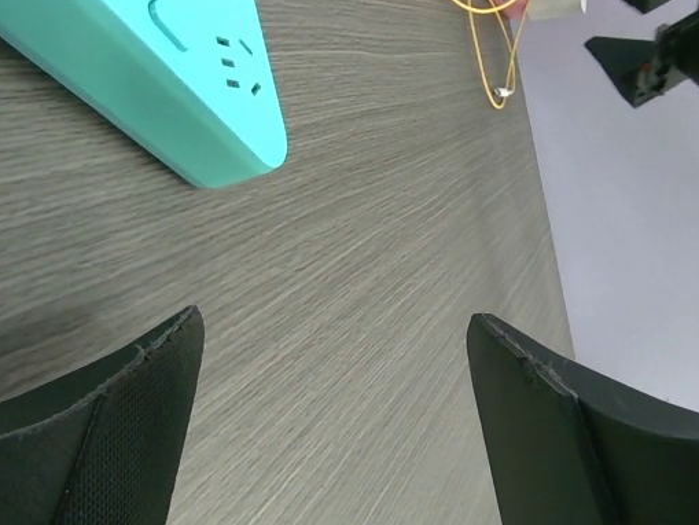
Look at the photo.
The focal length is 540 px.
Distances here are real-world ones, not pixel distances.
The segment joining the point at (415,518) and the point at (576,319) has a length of 53.3 centimeters.
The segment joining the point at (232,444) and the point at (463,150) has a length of 31.1 centimeters.
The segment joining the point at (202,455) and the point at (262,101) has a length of 11.9 centimeters.
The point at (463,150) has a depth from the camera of 42.7 centimeters.
